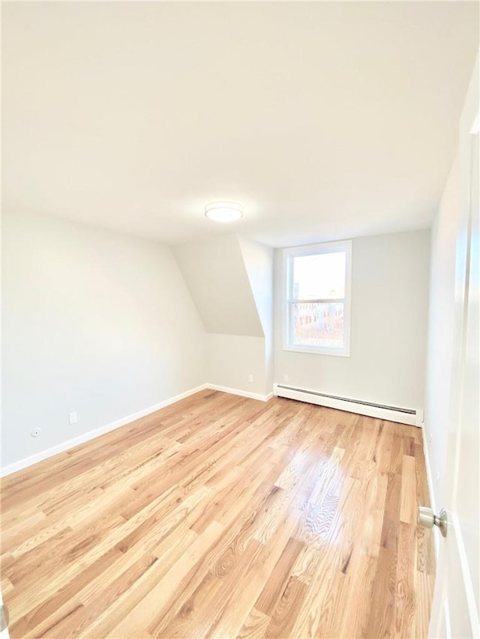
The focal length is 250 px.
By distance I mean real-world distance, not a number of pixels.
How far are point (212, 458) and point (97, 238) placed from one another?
260cm

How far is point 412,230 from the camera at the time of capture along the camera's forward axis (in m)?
2.88

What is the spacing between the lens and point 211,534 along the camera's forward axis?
1610 millimetres

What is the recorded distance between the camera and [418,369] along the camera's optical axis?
115 inches

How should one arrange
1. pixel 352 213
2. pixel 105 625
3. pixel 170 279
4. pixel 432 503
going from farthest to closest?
pixel 170 279 → pixel 352 213 → pixel 432 503 → pixel 105 625

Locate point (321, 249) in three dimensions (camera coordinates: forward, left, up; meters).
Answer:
(3.48, -1.12, 0.97)

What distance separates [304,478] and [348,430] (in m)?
1.03

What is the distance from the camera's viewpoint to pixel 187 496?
6.35 feet

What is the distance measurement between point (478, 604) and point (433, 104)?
1546 millimetres

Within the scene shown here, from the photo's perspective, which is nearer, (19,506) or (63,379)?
(19,506)

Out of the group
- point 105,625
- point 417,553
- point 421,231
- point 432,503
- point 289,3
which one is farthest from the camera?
point 421,231

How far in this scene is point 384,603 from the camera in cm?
123

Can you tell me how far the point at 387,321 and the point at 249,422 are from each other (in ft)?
6.90

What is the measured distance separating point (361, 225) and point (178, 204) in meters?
1.93

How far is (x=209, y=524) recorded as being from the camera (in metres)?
1.69

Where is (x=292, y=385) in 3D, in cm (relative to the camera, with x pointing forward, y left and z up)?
(384, -80, -100)

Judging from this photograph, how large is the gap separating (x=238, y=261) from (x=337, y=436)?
92.0 inches

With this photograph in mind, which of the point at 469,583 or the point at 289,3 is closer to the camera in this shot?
the point at 469,583

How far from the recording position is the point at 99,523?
5.58 feet

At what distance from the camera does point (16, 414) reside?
2.24m

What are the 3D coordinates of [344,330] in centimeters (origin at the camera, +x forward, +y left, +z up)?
(338, -140, -15)

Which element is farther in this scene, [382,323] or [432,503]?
[382,323]

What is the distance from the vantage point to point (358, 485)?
204cm
